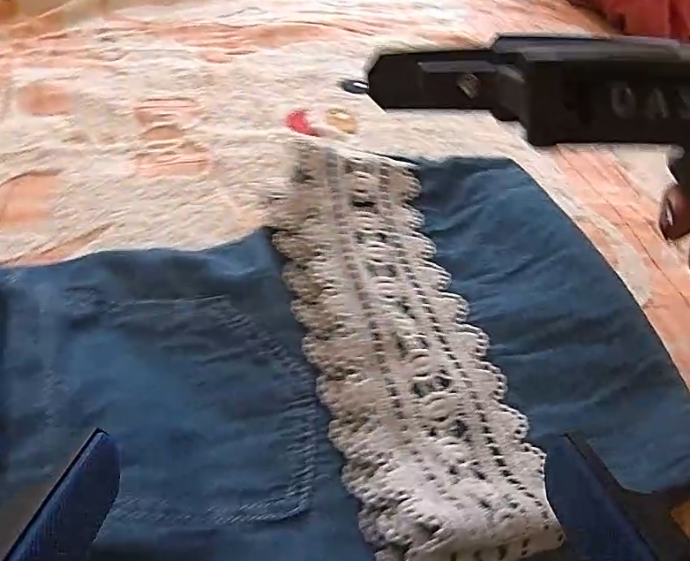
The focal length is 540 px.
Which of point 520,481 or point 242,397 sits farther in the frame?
point 242,397

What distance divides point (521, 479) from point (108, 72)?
40.7 cm

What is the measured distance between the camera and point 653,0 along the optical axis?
25.15 inches

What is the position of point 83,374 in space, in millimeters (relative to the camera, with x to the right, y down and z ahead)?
(-92, 33, 173)

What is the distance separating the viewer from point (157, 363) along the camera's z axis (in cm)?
20.0

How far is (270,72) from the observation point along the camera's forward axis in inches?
16.37

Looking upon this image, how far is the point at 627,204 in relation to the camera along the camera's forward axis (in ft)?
1.20

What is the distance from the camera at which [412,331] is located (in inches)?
8.65

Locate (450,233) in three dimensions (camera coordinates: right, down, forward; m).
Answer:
(0.054, -0.024, 0.273)

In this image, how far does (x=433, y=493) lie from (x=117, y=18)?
507 millimetres

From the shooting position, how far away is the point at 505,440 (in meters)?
0.20

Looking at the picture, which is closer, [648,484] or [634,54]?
[634,54]

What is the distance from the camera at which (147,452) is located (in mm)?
169

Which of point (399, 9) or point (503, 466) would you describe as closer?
point (503, 466)

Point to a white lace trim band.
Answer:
(408, 379)

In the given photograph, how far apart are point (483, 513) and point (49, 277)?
18.8 cm

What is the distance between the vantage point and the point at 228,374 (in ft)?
0.68

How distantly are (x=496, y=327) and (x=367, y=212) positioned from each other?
0.08 metres
